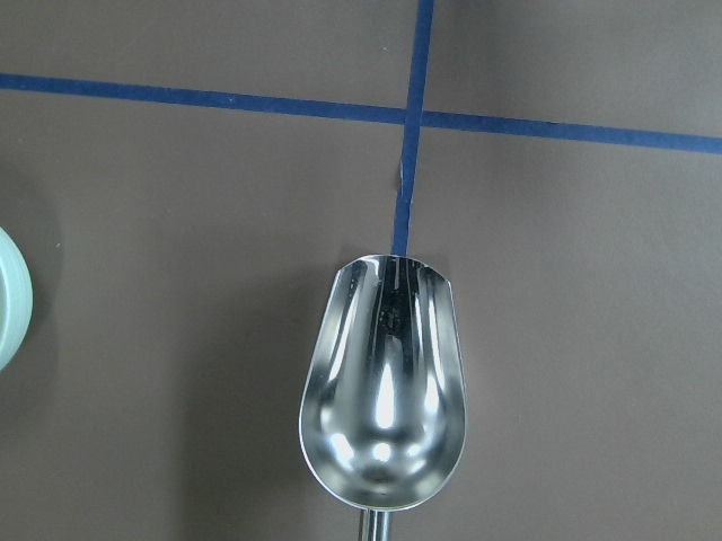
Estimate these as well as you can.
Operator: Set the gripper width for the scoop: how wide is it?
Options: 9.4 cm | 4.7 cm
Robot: 9.4 cm
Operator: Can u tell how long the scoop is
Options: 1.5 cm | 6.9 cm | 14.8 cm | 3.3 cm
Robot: 14.8 cm
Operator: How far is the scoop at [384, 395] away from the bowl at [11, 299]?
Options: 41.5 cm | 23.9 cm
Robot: 23.9 cm
